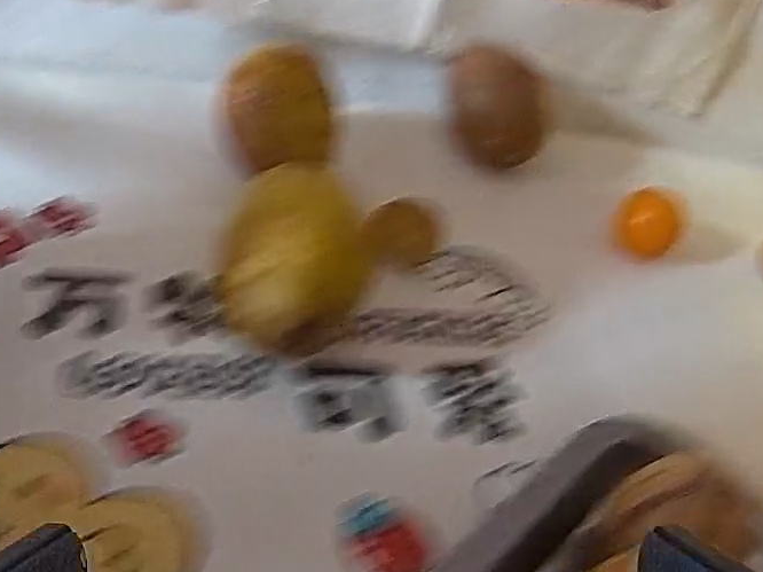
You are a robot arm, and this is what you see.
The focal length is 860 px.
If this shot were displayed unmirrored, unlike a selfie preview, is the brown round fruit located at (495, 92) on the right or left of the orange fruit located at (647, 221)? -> left
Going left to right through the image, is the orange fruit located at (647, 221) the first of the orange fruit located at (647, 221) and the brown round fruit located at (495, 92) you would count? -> no
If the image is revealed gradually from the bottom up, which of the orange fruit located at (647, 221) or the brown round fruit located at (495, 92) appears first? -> the orange fruit
